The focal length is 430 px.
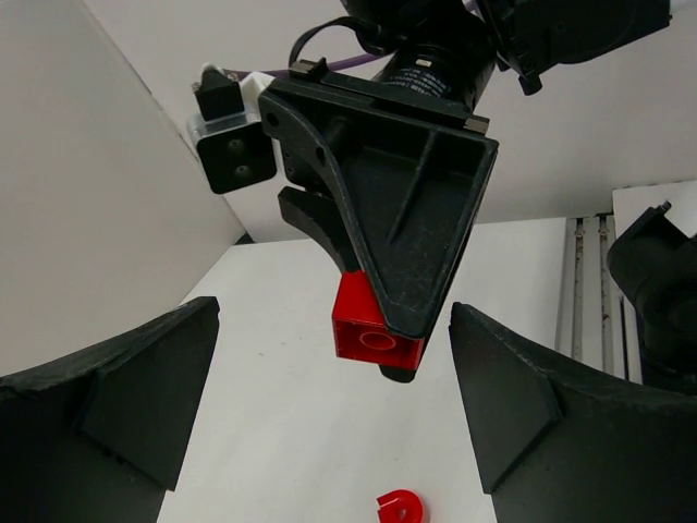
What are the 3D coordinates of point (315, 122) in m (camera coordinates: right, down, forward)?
(-0.014, -0.061, 0.181)

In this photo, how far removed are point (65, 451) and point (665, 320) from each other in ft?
1.251

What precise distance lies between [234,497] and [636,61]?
0.681 metres

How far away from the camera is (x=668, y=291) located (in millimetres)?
308

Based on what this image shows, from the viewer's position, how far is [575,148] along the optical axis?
0.598m

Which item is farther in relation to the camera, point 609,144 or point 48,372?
point 609,144

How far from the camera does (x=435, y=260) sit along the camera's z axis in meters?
0.145

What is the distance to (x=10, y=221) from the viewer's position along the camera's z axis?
61.7 cm

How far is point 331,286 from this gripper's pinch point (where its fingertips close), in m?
0.557

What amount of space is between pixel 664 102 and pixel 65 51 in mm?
870

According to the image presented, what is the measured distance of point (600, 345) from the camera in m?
0.448

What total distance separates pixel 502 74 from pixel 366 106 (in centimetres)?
48.2

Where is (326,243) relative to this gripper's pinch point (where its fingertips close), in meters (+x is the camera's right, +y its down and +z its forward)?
(-0.005, -0.027, 0.060)

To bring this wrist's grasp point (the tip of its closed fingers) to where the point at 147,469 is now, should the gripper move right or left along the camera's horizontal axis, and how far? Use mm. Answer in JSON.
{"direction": "left", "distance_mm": 42}

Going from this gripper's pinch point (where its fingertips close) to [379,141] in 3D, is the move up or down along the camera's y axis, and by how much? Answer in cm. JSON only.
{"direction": "up", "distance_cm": 6.7}

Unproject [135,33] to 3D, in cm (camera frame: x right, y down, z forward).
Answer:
(-36.8, -40.1, 73.1)

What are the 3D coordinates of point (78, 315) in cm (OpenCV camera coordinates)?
(-44.4, 8.2, 69.7)

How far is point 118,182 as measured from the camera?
2.472 ft

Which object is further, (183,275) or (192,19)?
(183,275)

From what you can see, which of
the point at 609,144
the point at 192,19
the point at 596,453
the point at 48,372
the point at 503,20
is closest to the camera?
the point at 596,453

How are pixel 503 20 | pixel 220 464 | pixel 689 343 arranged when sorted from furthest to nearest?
1. pixel 220 464
2. pixel 689 343
3. pixel 503 20

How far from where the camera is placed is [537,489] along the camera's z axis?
0.081 metres

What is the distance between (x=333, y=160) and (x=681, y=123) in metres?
0.573

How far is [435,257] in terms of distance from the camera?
14.6cm

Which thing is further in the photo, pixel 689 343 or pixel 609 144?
pixel 609 144

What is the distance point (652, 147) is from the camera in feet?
1.836

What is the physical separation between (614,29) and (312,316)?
0.532 m
